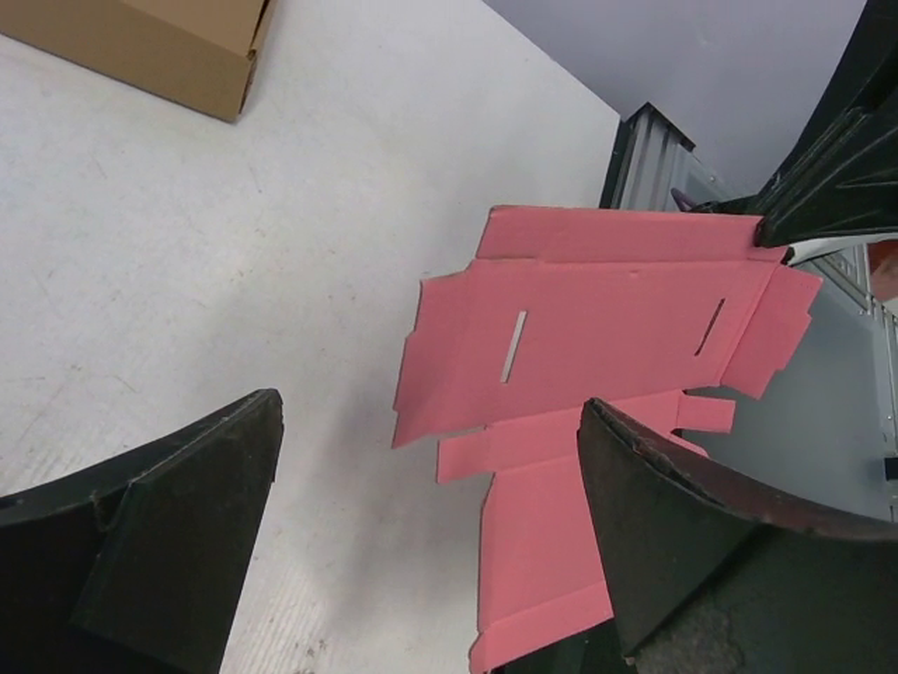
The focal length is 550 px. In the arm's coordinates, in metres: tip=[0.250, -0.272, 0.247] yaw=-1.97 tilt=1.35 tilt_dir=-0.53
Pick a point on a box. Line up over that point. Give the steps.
Box: pixel (188, 52)
Spot straight below the gripper: (258, 507)
Offset right in the picture ≈ -0.100 m
Offset up in the picture ≈ 0.277 m
Picture right, in the arm's axes = (cos(yaw), sin(yaw)) = (cos(-1.97), sin(-1.97)) = (-0.389, -0.921)
Picture up, in the arm's axes = (-sin(yaw), cos(yaw)) = (0.921, -0.389)
Move = offset right × picture right + offset up × picture up = -0.100 × (-0.389, -0.921) + 0.277 × (0.921, -0.389) = (0.294, -0.016) m
Goal = tip + move = (0.250, -0.272) + (0.294, -0.016) = (0.544, -0.288) m
Distance to move = √(0.294² + (-0.016)²) = 0.294 m
Lined up to begin with (within 0.02 m)? 0.294 ≥ 0.02, so no
